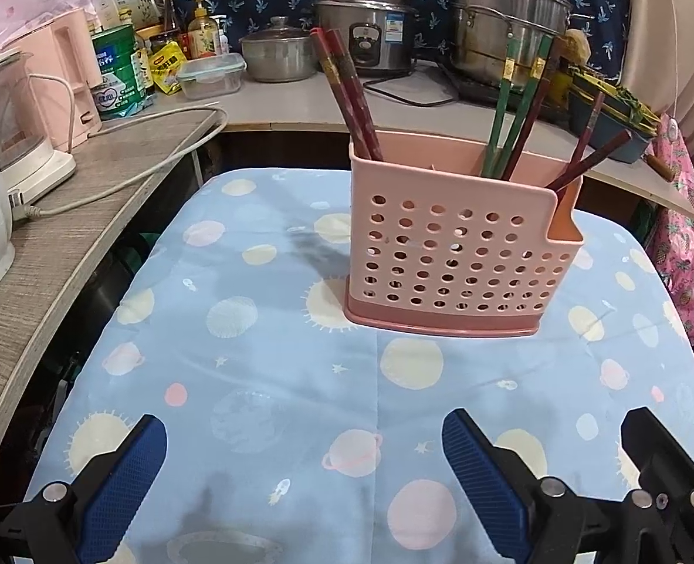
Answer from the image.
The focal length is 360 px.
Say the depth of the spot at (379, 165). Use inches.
8
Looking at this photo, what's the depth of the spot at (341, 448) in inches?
9
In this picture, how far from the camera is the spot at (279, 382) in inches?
10
